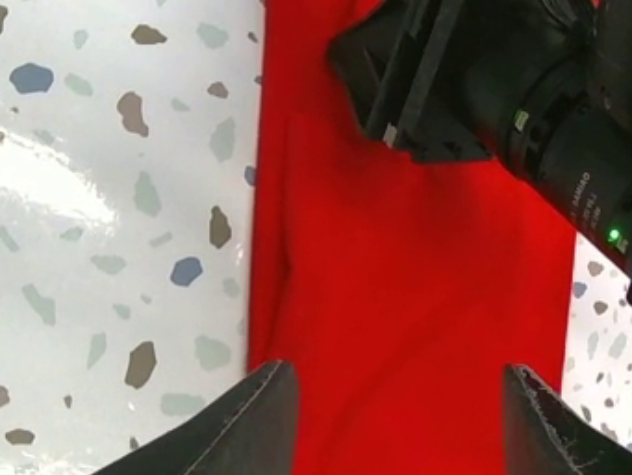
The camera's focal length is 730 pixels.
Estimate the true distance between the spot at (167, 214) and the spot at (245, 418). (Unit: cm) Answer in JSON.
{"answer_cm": 23.2}
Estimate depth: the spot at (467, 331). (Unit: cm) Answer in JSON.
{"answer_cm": 42.9}
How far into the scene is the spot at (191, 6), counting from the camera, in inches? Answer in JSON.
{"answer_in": 13.7}
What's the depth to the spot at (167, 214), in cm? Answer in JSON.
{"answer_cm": 33.7}
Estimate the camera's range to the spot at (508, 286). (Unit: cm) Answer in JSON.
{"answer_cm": 44.8}
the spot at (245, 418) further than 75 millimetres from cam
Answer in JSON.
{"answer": true}
